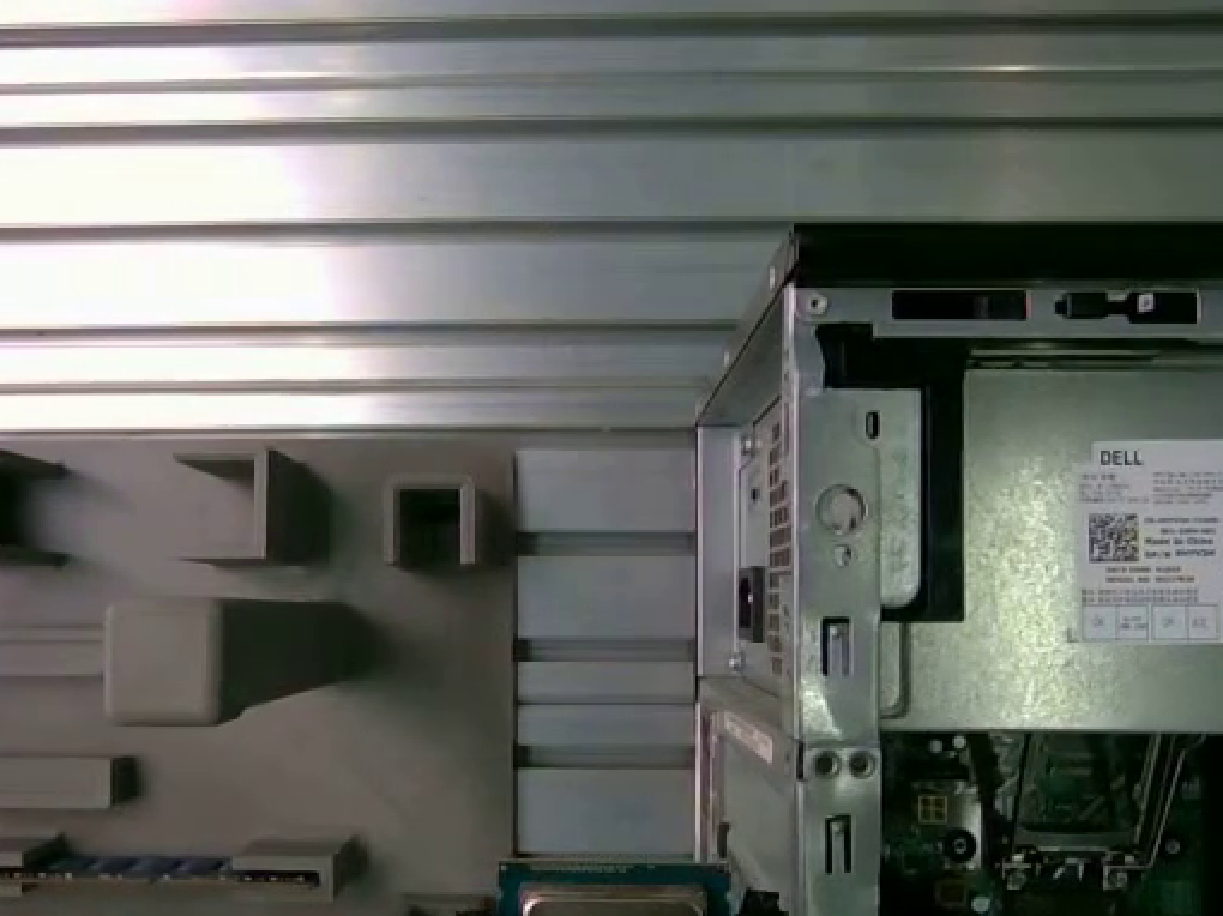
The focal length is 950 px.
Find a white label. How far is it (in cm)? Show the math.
Location: (1200, 535)
Edges: (1201, 442), (1201, 641)
Size in the image = 641 - 442 = 199 px
Real size: about 4.2 cm
Depth = focal length * real size / size in the image = 950 * 4.2 / 199 = 20.1 cm
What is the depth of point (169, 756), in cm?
35.4
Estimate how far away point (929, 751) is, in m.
0.33
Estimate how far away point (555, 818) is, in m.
0.35
